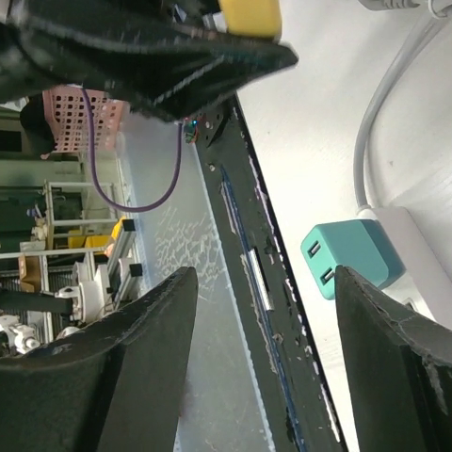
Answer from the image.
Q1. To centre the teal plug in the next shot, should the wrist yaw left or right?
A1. right

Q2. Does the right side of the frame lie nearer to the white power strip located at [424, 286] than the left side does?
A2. yes

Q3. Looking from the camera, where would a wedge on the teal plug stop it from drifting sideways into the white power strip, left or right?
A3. right

